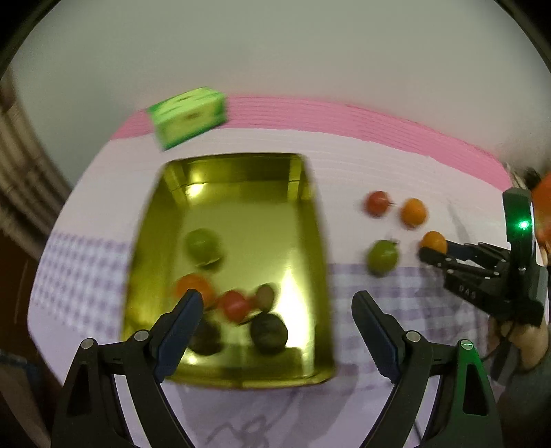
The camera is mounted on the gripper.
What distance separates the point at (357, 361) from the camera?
6.5in

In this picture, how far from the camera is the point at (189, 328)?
3.5in

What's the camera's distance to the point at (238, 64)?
13.9in

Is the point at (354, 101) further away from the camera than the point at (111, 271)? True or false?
true

